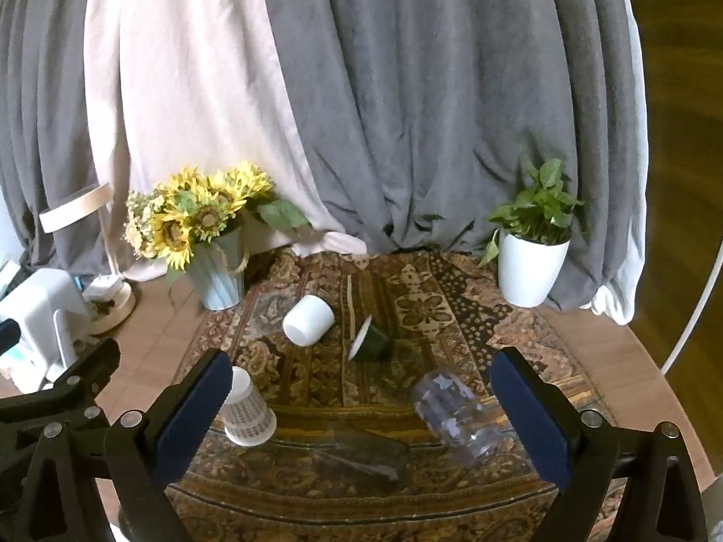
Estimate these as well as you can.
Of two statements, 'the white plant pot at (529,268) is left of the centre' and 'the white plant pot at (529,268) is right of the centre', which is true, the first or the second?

the second

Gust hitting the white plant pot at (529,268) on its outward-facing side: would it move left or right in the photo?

left

